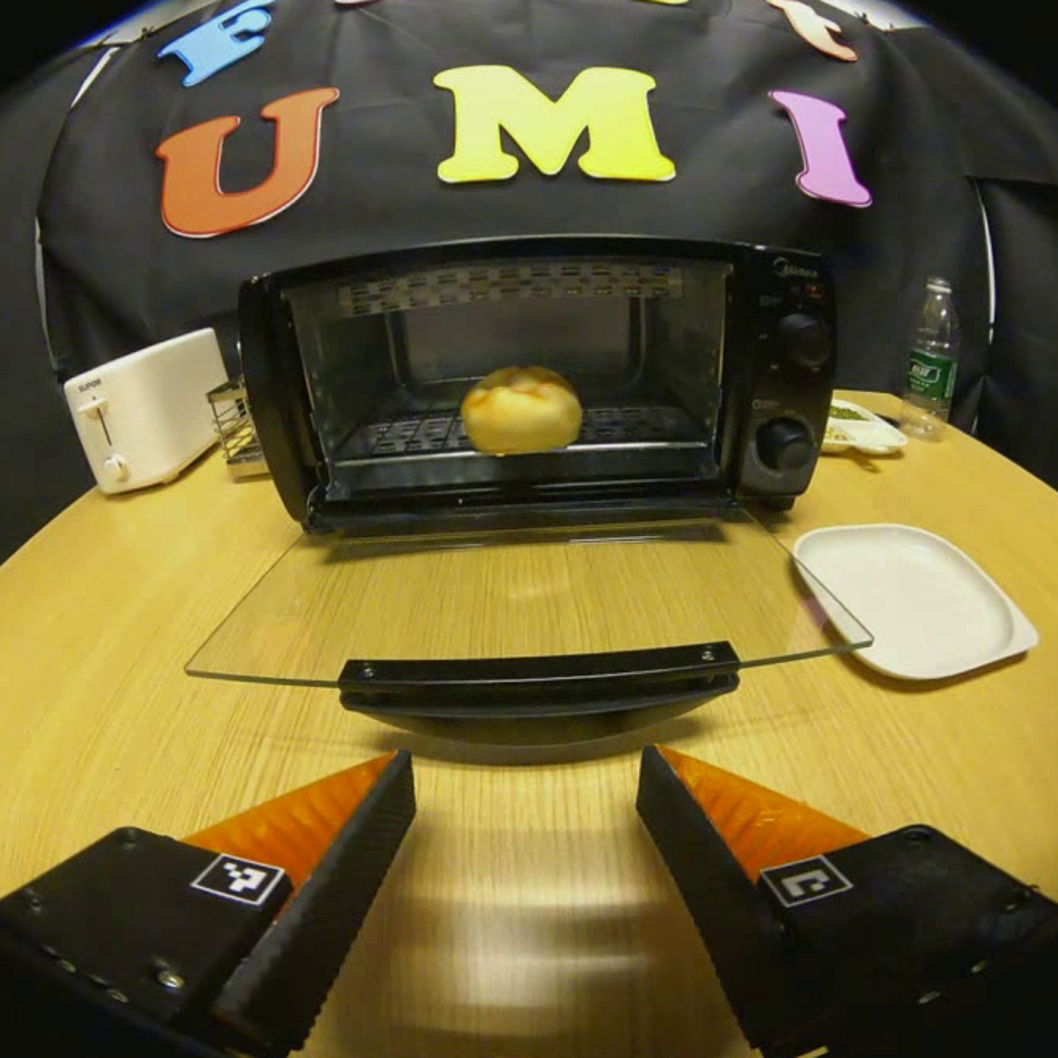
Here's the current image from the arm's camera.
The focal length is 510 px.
> Cutting the print down the middle and keeping only the right piece, would you still have most of the white toaster?
A) yes B) no
B)
> Which side of the white toaster is the black bar handle on, left or right?
A) right B) left
A)
> If this photo were flipped left-to-right, on which side would the white square plate at 912,600 appear, right or left?
A) left B) right
A)
> Applying a synthetic depth-of-field filter focused right near the lens, which would lose less detail, the black bar handle or the white toaster?
A) the black bar handle B) the white toaster
A)
> If a radar at the camera scanned the scene, which of the white toaster or the black bar handle would give the longer echo delay?
A) the black bar handle B) the white toaster
B)
> Suppose the photo fades out column by column, beginning on the right. Is the white square plate at 912,600 gone before the middle of the picture?
A) yes B) no
A)
